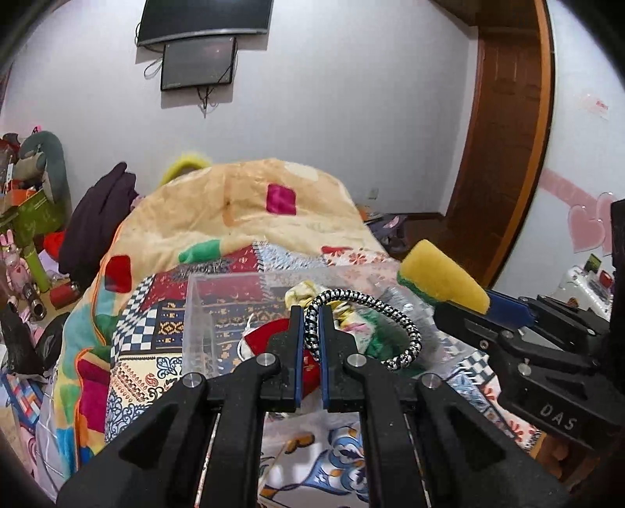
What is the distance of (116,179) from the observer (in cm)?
58.7

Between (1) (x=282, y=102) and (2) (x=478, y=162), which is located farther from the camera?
(2) (x=478, y=162)

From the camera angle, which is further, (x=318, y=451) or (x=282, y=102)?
(x=282, y=102)

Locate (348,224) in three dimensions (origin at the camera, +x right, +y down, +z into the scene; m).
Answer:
(0.103, -0.082, 0.688)

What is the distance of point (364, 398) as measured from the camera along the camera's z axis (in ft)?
0.207

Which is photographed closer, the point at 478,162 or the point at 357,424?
the point at 357,424

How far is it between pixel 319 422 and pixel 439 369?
10.8 centimetres

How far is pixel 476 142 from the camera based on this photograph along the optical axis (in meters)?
1.548

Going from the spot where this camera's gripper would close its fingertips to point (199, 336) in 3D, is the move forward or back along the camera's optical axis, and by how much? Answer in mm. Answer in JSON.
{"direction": "forward", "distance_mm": 66}

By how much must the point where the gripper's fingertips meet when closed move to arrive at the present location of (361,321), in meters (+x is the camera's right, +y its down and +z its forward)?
(0.044, 0.029, 0.081)

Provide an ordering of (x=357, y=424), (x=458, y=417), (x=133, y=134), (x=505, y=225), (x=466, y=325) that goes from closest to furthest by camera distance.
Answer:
(x=458, y=417), (x=466, y=325), (x=357, y=424), (x=133, y=134), (x=505, y=225)

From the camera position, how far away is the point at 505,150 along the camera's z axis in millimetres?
1280

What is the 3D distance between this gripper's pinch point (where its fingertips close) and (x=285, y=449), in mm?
139

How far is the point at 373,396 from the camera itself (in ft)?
0.198

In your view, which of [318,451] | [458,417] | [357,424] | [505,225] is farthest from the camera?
[505,225]

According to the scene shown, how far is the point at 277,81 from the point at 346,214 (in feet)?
3.234

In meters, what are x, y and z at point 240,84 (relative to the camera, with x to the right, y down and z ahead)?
(-0.399, -0.929, 1.046)

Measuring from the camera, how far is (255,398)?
6.1cm

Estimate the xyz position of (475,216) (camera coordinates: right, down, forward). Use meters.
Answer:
(1.401, -0.312, 1.709)

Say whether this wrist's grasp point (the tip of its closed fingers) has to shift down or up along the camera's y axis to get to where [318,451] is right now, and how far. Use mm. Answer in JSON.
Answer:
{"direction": "down", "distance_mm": 138}

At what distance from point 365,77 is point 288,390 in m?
1.686

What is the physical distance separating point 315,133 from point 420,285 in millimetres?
1454

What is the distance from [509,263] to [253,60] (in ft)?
5.808

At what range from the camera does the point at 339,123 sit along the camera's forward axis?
4.492 feet

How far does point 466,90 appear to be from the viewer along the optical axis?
4.713 feet

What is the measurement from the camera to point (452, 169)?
6.158ft

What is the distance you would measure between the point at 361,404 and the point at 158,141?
4.896 feet
